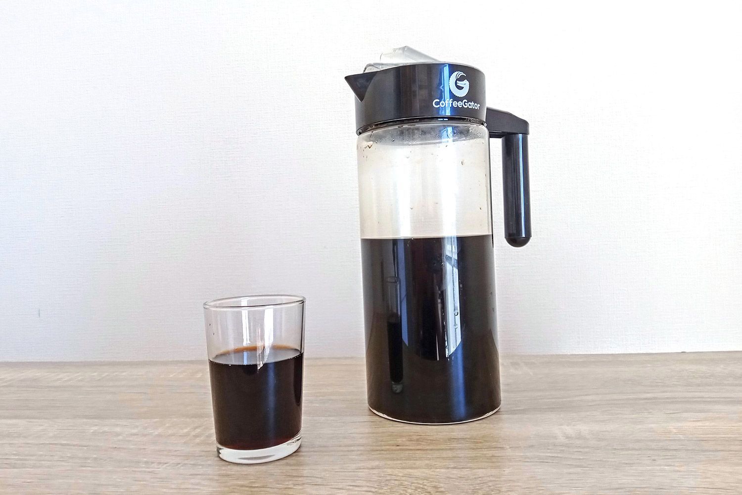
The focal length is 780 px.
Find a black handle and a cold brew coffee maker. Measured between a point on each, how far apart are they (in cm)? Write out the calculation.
Black handle: pixel (513, 173), depth ≈ 64.3 cm
Cold brew coffee maker: pixel (434, 234), depth ≈ 59.6 cm
Gap across the image ≈ 8.6 cm
Depth gap = 64.3 − 59.6 = 4.7 cm
Straight-line distance = √(gap across the image² + depth gap²) = √(8.6² + 4.7²) = 9.8 cm
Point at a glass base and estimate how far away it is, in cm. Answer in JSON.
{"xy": [416, 422], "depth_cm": 59.7}
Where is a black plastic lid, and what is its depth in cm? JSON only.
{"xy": [418, 93], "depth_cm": 57.2}
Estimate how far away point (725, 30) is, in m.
0.845
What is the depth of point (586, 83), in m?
0.857
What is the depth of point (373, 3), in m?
0.870
